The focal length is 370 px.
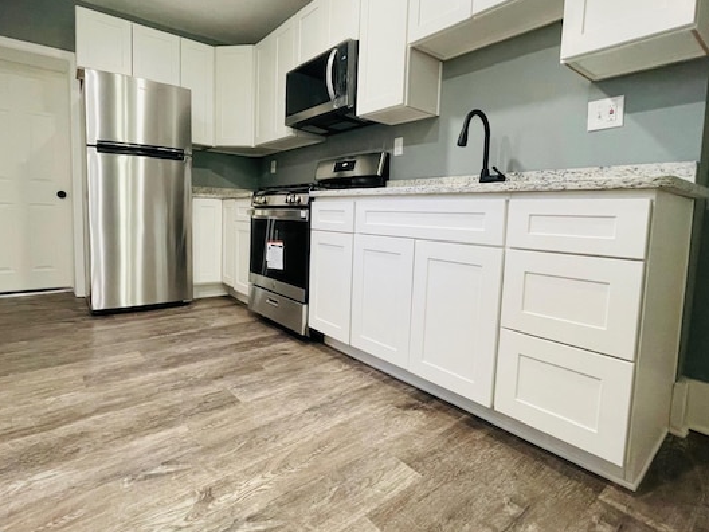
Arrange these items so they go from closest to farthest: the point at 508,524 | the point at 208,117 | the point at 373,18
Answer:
the point at 508,524 → the point at 373,18 → the point at 208,117

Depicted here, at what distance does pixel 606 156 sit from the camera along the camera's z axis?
156 centimetres

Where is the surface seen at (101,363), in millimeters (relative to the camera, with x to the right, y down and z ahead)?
(-1277, 485, 1821)

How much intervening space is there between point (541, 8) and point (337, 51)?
113 cm

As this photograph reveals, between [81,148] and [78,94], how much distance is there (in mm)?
434

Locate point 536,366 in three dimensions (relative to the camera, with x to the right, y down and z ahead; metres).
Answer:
(0.58, 0.32, 1.28)

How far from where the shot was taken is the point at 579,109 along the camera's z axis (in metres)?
1.63

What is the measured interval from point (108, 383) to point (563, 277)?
1.85m

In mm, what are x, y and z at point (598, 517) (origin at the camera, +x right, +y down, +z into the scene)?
(633, 657, 1069)

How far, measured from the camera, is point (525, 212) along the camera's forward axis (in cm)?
126

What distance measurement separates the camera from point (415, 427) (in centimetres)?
145

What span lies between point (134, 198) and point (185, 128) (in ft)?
2.24

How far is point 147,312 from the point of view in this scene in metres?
2.78

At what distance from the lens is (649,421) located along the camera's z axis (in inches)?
50.6

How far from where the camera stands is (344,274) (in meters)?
2.01

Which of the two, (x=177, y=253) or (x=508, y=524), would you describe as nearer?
(x=508, y=524)

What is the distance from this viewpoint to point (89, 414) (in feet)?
4.52

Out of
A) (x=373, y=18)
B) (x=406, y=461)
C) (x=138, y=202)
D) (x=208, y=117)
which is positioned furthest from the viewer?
(x=208, y=117)

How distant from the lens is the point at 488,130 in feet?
5.50

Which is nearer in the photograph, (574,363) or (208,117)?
(574,363)

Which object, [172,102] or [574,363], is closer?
[574,363]

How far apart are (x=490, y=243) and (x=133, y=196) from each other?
8.32ft

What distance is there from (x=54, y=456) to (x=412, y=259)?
4.69 ft
